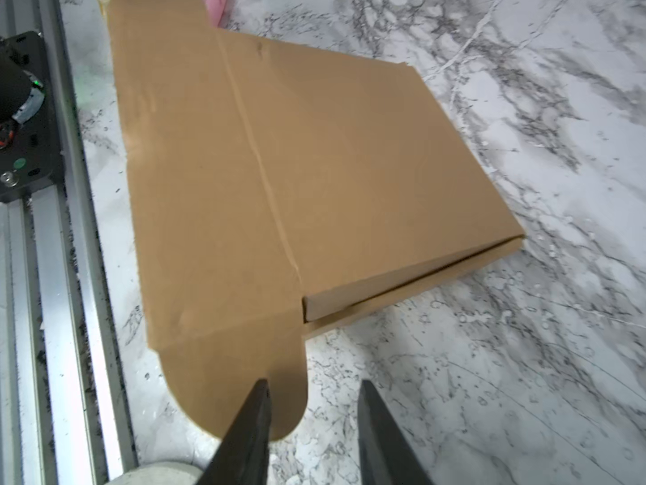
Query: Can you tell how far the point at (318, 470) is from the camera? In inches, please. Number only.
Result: 8
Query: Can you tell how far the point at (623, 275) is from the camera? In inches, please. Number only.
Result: 9
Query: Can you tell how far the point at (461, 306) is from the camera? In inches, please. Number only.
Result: 9
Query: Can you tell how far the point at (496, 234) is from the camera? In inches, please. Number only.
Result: 7
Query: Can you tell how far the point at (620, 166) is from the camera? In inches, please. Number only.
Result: 10
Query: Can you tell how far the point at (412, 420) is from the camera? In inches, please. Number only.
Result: 8
